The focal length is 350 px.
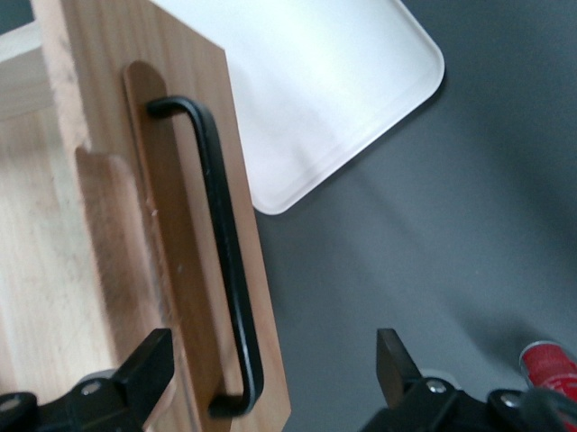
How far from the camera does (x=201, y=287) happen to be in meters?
0.190

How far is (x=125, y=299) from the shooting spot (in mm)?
155

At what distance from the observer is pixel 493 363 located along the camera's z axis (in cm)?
38.2

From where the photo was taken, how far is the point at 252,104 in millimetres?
430

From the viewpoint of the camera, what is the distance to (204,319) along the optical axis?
188mm

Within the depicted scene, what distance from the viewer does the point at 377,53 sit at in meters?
0.375

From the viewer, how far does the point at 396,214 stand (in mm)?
394

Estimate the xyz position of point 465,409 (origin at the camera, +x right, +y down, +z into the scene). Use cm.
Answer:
(4.6, 5.2, 9.2)

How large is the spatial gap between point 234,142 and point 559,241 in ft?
1.088

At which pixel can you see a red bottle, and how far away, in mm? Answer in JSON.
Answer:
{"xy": [550, 369], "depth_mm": 326}

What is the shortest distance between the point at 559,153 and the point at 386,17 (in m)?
0.222

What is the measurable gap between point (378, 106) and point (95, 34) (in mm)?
296

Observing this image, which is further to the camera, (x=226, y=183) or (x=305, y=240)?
(x=305, y=240)

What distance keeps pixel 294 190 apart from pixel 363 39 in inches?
7.33

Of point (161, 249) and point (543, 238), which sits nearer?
point (161, 249)

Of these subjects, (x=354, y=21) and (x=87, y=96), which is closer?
(x=87, y=96)

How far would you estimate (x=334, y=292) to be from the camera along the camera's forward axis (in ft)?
1.418

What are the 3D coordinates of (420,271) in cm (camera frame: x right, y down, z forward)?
(14.5, 6.3, 39.4)
